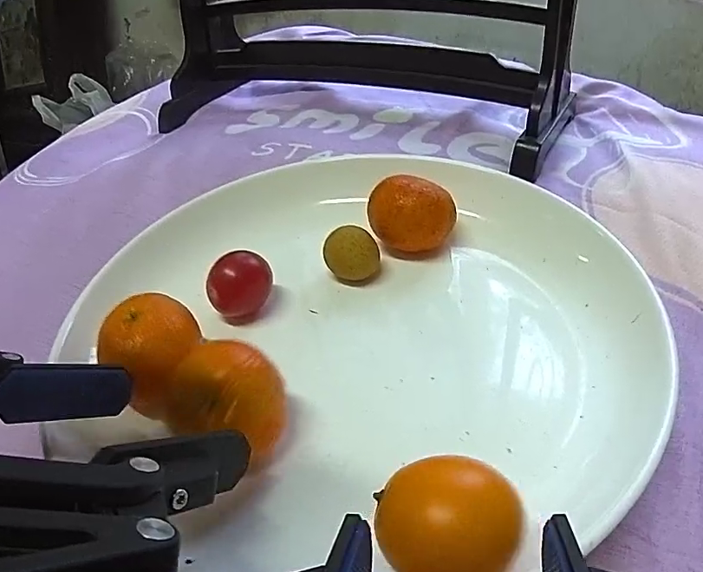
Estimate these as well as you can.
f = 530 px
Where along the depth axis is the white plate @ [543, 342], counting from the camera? roughly 0.214 meters
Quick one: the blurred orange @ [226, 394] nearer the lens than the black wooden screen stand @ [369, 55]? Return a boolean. true
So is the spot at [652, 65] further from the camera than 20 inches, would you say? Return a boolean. true
